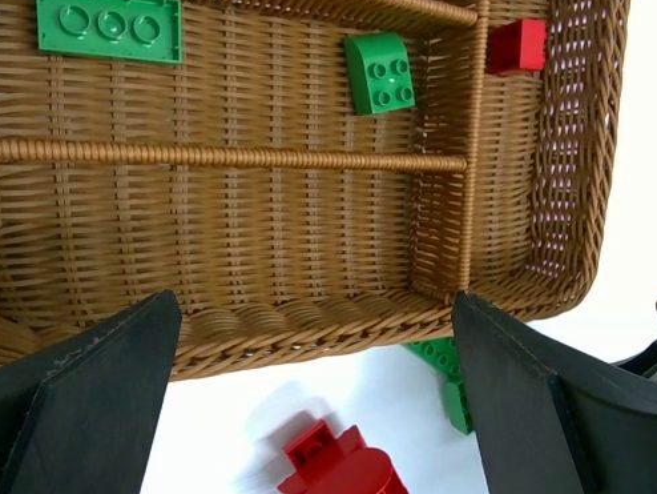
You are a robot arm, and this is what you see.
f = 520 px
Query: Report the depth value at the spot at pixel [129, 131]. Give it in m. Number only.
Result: 0.270
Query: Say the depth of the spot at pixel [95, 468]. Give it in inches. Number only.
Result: 4.0
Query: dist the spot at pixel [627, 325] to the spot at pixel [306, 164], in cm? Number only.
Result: 40.7
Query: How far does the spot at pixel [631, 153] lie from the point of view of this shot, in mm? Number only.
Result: 463
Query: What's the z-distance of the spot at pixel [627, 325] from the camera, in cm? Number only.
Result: 50.3
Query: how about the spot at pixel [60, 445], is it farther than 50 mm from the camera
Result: yes
